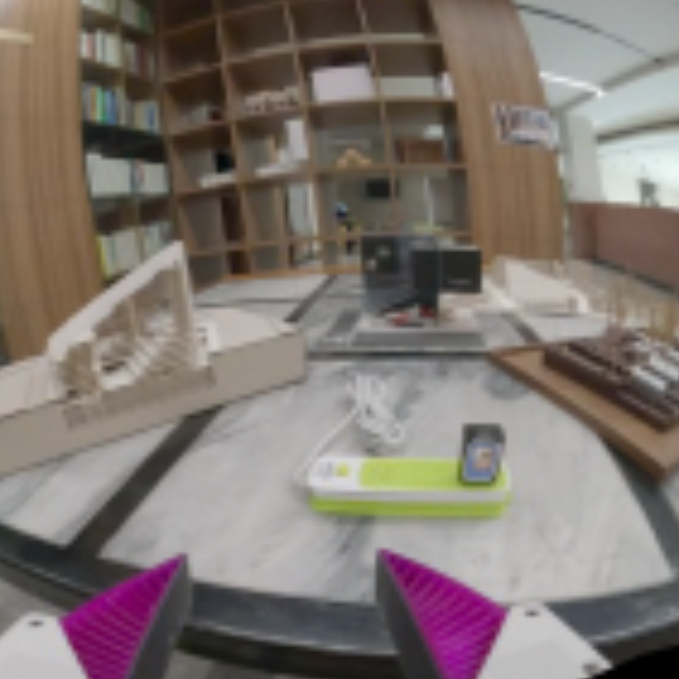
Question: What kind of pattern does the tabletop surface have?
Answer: It has a pale, marble-like pattern with grey veining.

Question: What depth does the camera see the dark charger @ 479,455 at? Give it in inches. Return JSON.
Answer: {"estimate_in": 14}

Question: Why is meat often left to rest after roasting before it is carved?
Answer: Resting helps the meat keep its juices when it is sliced.

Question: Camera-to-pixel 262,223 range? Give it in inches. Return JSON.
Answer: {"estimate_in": 134}

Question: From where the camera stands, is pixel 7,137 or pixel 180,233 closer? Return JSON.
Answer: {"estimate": "pixel 7,137"}

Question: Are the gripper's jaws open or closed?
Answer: The gripper is open, with a wide gap between its jaws.

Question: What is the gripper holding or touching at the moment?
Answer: Nothing

